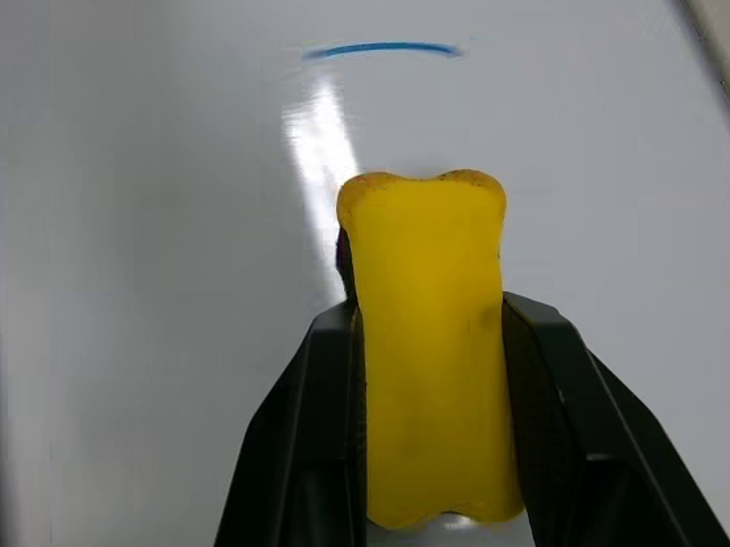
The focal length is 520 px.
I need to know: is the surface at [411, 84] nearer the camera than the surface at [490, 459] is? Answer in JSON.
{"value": false}

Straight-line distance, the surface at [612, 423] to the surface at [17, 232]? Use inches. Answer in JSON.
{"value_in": 4.6}

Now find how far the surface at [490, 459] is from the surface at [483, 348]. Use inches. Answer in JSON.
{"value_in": 0.7}

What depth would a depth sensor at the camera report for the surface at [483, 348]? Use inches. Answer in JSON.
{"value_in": 3.5}

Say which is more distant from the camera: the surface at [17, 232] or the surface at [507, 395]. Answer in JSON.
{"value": "surface at [17, 232]"}

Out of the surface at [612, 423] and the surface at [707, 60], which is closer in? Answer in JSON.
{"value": "surface at [612, 423]"}

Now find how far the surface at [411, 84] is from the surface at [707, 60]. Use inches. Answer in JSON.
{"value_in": 3.4}

